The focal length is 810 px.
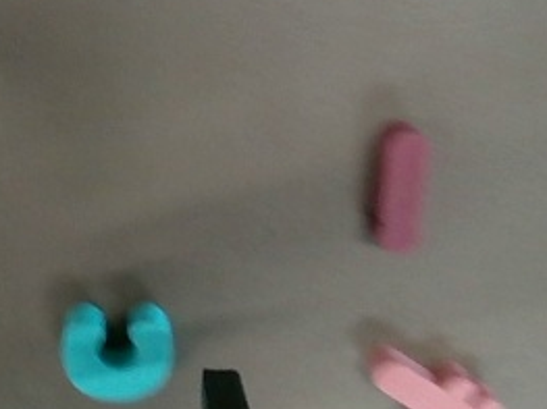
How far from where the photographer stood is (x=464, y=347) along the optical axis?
0.682 feet

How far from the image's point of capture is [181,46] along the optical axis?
162 millimetres

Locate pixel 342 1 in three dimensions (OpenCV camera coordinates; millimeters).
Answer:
(14, -41, 165)

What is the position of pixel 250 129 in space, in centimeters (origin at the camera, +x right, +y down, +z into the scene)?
(-0.5, -1.6, 17.3)

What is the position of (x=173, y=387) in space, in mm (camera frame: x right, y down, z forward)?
(-24, 43, 197)

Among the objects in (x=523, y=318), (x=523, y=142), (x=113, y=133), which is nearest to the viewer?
(x=113, y=133)

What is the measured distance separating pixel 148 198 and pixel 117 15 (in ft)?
0.135

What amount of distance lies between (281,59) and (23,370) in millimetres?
94

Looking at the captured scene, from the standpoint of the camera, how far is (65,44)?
0.156 meters

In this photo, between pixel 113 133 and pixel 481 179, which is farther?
pixel 481 179

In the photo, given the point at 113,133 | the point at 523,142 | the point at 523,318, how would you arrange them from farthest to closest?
the point at 523,318, the point at 523,142, the point at 113,133

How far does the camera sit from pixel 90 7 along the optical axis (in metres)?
0.154

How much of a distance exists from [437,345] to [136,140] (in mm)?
90

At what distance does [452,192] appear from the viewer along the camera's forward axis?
189 millimetres

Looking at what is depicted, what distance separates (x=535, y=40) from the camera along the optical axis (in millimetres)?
177

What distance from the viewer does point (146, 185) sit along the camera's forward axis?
17.3 cm

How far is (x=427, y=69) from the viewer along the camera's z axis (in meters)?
0.175

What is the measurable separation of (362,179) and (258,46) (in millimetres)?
39

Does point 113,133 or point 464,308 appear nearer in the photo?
point 113,133

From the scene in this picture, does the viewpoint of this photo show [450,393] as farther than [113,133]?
Yes

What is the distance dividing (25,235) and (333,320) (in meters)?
0.074

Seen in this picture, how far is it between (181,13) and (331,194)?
0.053 m

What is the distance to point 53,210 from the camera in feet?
0.563
